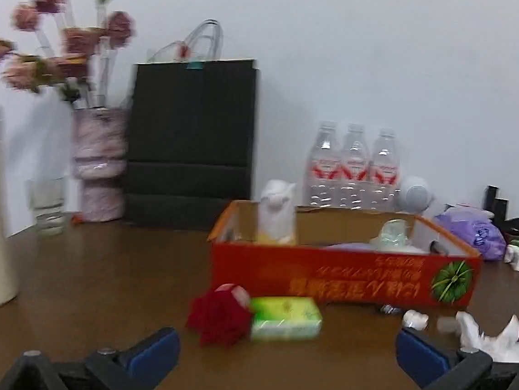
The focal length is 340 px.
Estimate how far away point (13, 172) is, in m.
0.69
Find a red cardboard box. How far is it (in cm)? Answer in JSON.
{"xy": [335, 276], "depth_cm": 36.3}
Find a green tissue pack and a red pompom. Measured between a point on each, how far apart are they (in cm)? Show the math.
Green tissue pack: pixel (286, 318), depth ≈ 31.1 cm
Red pompom: pixel (219, 316), depth ≈ 29.1 cm
Gap in the image plane ≈ 5.9 cm
Depth gap = 31.1 - 29.1 = 2.0 cm
Straight-line distance = sqrt(gap in the image plane^2 + depth gap^2) = sqrt(5.9^2 + 2.0^2) = 6.2 cm
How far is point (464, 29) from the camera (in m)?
0.60
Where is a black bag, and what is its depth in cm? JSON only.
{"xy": [192, 141], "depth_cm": 58.1}
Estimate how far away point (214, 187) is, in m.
0.60
